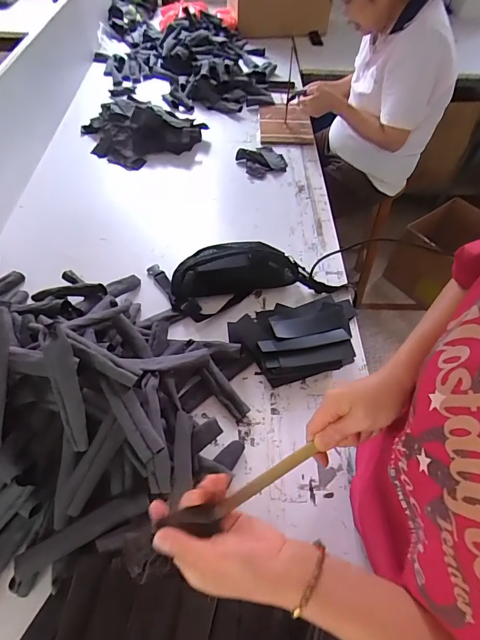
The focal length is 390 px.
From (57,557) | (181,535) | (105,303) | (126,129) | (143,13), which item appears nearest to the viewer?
(181,535)

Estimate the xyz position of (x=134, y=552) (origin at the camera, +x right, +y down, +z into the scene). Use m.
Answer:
(-0.103, 0.228, 0.382)

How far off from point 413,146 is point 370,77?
25.2cm

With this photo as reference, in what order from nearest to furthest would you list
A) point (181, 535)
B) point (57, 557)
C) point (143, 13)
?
point (181, 535), point (57, 557), point (143, 13)

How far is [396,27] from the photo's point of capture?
3.608 feet

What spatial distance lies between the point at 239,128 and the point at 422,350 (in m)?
1.217

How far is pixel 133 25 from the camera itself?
69.01 inches

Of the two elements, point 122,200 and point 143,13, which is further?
point 143,13

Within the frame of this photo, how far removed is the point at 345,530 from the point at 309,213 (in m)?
0.828

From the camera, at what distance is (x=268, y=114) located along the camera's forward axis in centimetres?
149.6

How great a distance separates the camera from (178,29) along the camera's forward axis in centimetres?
173.5

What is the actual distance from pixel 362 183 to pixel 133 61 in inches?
43.10

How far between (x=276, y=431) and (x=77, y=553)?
36.0cm

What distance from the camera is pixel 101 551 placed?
536 mm

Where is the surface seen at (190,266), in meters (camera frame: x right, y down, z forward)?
(-0.109, -0.119, 0.863)

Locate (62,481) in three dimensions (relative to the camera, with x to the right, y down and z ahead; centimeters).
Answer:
(-25.2, 22.9, 55.3)

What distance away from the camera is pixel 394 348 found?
5.801 ft

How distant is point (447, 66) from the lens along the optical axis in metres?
1.103

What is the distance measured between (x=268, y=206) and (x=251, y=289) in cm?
33.4

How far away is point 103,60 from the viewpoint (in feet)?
5.279

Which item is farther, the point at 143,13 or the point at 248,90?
the point at 143,13

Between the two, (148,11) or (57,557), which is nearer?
(57,557)

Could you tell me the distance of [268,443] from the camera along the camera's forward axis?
2.298ft
